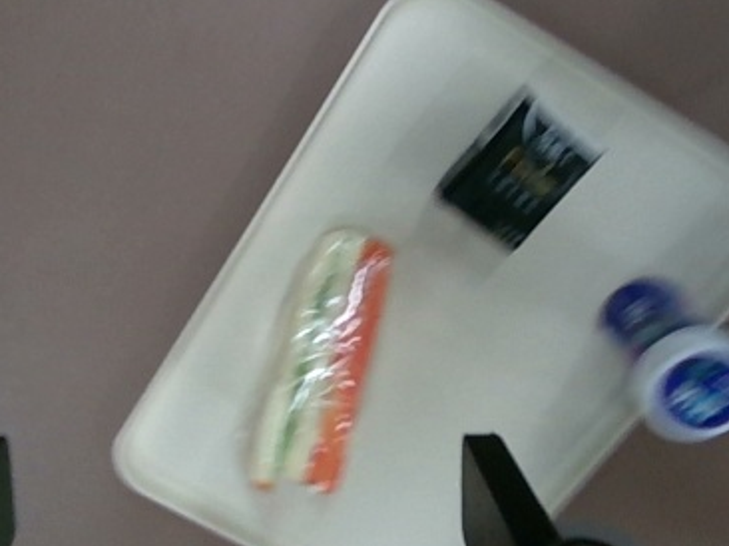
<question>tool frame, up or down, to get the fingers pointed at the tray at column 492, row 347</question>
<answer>down</answer>
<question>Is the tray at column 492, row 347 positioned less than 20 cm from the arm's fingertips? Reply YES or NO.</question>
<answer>NO</answer>
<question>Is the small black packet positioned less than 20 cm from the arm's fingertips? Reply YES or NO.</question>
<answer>NO</answer>
